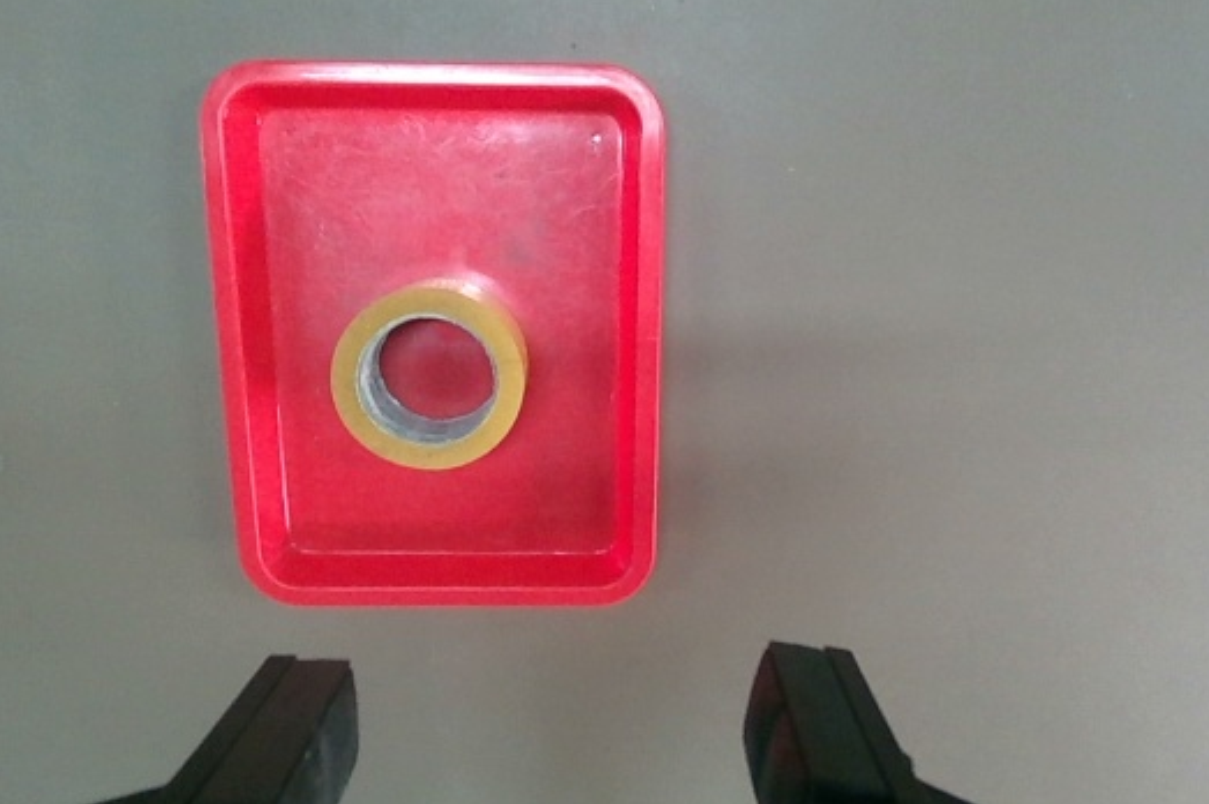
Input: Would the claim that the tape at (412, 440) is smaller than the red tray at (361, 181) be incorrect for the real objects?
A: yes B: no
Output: B
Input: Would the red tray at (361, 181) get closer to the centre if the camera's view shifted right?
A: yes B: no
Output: B
